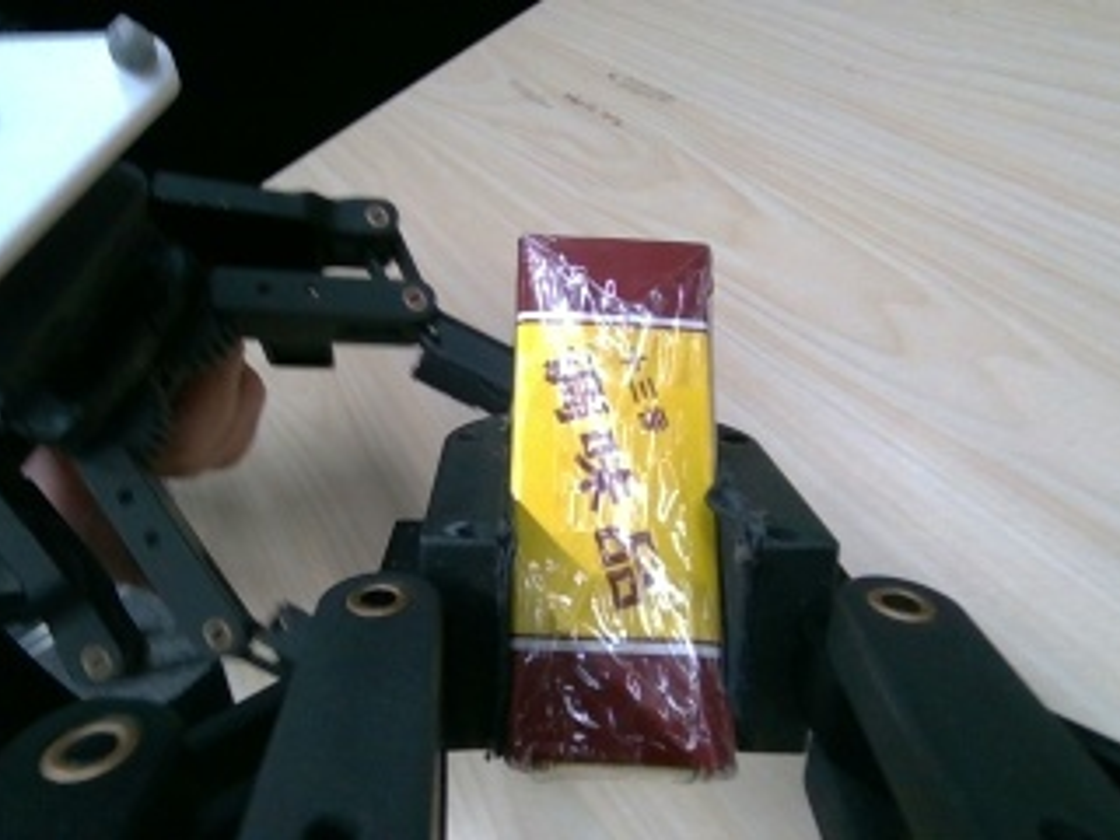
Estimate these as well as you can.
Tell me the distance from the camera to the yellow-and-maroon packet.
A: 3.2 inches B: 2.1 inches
A
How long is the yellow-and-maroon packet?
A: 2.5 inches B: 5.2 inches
A
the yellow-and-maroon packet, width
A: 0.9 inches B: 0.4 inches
A
